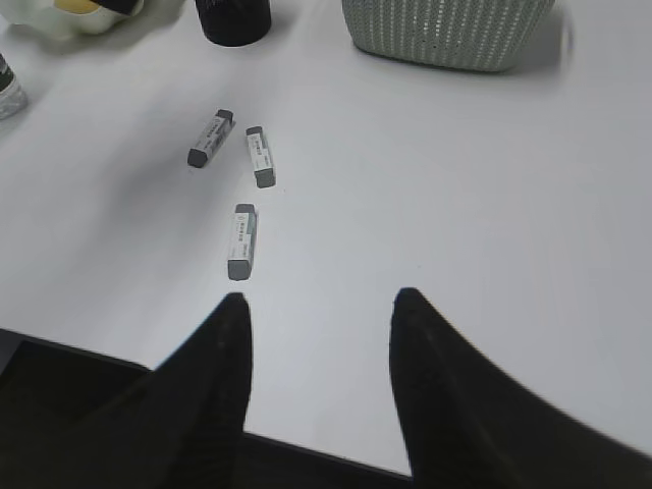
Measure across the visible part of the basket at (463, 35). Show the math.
Physical span ~ 16.2 cm
Edges: (351, 35), (531, 35)
Span in pixels = 531 - 351 = 180 px
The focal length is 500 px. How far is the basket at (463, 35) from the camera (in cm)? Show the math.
Distance from the camera = focal length * physical span / span in pixels = 500 * 16.2 / 180 = 45.0 cm
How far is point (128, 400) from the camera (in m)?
0.075
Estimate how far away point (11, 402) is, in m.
1.031
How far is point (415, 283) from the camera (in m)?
0.356
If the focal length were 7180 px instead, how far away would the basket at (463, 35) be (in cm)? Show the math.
Distance from the camera = focal length * physical span / span in pixels = 7180 * 16.2 / 180 = 646.2 cm
